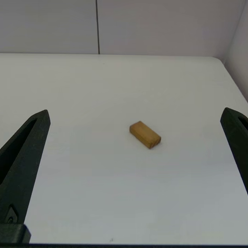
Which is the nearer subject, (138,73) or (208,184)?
(208,184)

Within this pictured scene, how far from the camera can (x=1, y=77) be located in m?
0.585

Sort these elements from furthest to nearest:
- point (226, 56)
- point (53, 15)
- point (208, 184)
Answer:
point (226, 56), point (53, 15), point (208, 184)

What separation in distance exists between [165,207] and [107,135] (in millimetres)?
173

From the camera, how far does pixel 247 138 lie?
9.9 centimetres

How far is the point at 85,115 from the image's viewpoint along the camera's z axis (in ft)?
1.552

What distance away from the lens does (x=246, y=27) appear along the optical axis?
0.571 metres

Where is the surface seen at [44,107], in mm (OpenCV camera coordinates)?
(-178, -36, 490)

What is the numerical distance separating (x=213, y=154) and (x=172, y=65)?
0.331m

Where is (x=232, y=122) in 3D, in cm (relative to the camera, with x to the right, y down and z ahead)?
(5.4, -0.1, 11.3)

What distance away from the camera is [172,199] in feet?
1.091

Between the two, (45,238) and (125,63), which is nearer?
(45,238)

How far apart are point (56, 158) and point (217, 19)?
0.552 m

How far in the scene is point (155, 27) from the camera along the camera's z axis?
2.044 feet

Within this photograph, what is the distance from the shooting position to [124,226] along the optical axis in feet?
0.989

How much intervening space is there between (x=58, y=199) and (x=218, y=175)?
257 millimetres

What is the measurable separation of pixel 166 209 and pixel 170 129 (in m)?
0.169

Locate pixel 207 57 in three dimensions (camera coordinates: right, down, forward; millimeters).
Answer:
(253, -203, 687)

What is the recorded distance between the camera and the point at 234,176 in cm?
36.7

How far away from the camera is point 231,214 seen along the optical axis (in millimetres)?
318

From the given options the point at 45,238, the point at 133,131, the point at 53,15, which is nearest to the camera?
the point at 45,238

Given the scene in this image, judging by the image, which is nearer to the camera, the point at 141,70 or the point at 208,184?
the point at 208,184

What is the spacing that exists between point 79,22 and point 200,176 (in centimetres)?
50.6
